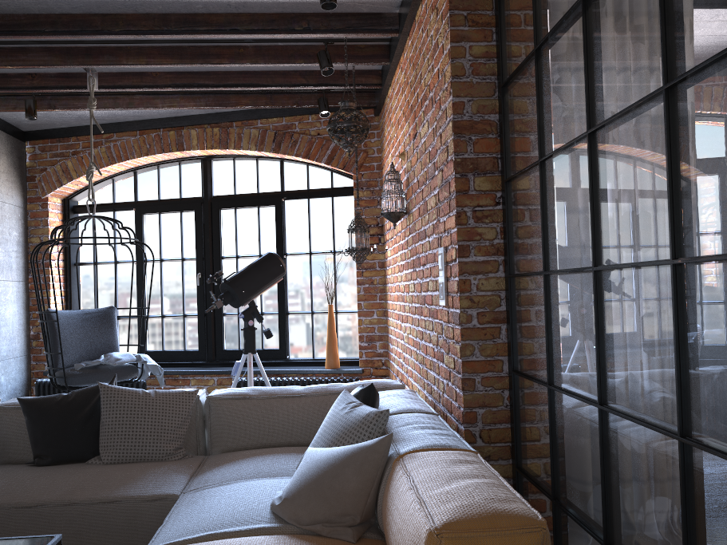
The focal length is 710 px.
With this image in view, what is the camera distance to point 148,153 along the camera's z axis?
6246mm

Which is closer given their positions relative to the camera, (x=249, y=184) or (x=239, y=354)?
(x=239, y=354)

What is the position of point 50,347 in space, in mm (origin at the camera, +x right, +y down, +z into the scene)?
(-2022, 485, 4586)

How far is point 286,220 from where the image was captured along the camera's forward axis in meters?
44.3

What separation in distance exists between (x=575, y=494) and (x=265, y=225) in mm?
42775

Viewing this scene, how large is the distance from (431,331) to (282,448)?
92 cm

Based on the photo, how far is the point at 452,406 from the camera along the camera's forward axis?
9.93 ft

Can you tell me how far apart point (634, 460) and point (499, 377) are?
3.55 ft

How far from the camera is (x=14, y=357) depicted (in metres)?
6.19

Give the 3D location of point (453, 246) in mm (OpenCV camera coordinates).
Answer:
(370, -105, 2901)

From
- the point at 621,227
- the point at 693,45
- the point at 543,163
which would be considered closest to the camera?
the point at 693,45

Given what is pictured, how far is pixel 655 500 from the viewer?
1.64 m

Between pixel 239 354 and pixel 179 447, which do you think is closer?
pixel 179 447

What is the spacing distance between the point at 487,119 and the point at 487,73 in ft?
0.60

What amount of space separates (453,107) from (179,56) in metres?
2.32

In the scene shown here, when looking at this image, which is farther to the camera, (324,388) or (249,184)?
(249,184)

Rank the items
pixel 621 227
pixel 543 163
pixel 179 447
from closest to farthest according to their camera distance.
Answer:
pixel 621 227 → pixel 543 163 → pixel 179 447

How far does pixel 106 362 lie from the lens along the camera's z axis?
15.3ft

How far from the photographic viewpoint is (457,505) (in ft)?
5.45

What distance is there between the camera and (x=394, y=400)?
322cm

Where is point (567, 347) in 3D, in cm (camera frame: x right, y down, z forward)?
(63, 23, 218)

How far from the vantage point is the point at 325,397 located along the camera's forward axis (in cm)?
360

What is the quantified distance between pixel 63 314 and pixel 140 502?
2421 millimetres
